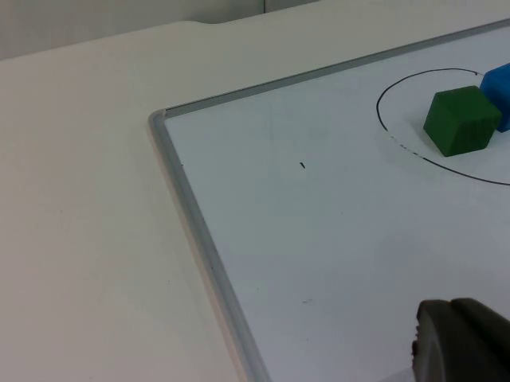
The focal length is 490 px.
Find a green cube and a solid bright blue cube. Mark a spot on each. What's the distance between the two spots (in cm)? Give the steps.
Green cube: at (463, 118), depth: about 49.3 cm
Solid bright blue cube: at (495, 87), depth: about 53.1 cm
Gap across the image: about 6.4 cm
Depth gap = 53.1 - 49.3 = 3.8 cm
Straight-line distance = sqrt(gap across the image^2 + depth gap^2) = sqrt(6.4^2 + 3.8^2) = 7.4 cm
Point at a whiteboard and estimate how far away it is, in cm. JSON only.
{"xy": [333, 220], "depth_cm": 47.5}
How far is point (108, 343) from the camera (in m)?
0.398
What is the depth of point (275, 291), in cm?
42.5
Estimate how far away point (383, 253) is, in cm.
45.0
